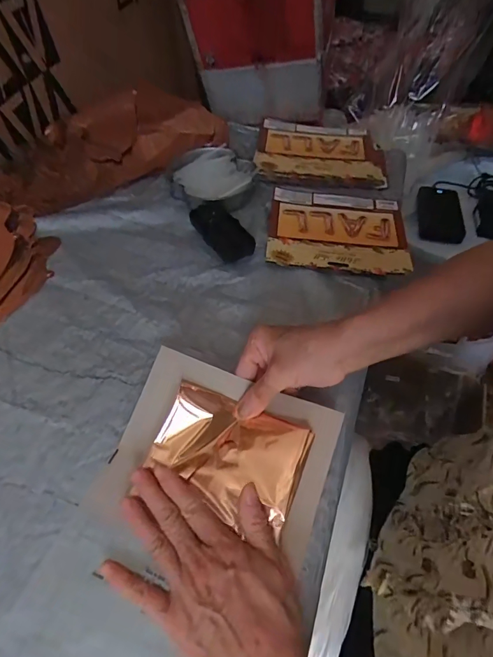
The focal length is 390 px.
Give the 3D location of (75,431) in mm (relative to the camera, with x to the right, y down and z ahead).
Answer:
(-169, 102, 389)

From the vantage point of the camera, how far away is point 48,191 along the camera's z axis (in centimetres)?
65.5

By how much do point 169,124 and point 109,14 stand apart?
0.50 meters

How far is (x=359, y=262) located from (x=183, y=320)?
9.80 inches

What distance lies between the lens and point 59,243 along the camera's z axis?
54.8 centimetres

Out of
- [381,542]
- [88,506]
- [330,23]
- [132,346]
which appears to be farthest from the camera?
[330,23]

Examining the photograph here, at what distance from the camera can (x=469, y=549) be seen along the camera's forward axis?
0.29 metres

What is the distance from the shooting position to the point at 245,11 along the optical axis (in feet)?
3.25

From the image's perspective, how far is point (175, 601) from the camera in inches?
11.51

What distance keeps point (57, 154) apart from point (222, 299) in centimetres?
42.9

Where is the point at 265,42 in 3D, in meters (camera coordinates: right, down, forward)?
(0.054, -0.796, 1.095)

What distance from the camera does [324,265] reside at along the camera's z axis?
1.728 feet

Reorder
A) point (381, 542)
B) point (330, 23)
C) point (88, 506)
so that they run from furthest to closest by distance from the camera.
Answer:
1. point (330, 23)
2. point (381, 542)
3. point (88, 506)

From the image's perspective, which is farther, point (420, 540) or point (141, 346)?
point (141, 346)

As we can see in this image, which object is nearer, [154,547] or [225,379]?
[154,547]

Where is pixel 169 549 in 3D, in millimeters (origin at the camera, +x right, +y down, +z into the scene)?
(-62, 178, 315)

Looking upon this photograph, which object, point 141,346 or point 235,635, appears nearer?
point 235,635

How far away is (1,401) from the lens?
40.7 cm

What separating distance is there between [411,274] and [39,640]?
0.52 meters

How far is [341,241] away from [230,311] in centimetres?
19.5

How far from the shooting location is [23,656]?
28.6 centimetres

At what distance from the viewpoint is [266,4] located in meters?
0.95

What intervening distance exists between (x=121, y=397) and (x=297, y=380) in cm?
18.8
